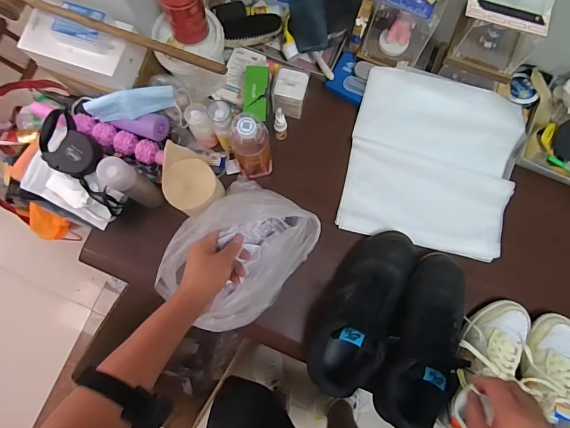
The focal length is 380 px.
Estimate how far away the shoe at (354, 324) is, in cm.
66.3
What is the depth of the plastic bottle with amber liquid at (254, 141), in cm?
67.2
